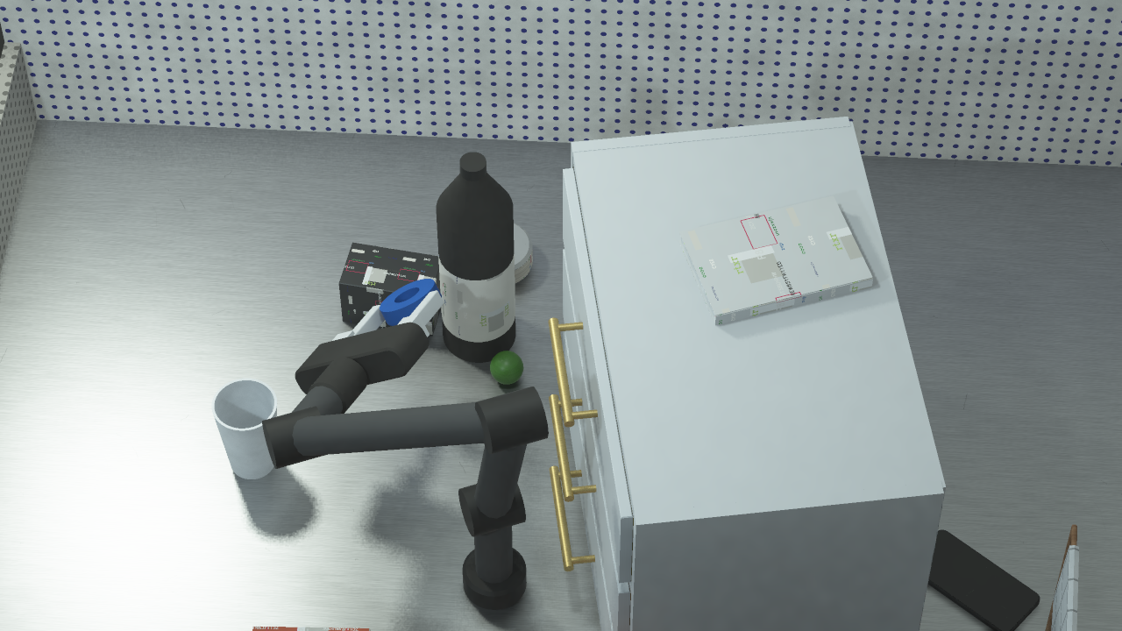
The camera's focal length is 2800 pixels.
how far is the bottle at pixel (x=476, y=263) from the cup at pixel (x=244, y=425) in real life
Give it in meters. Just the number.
0.33
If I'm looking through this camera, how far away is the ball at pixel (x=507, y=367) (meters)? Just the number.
3.29
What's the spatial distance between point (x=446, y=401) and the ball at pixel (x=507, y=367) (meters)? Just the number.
0.08
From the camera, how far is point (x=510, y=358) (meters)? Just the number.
3.29
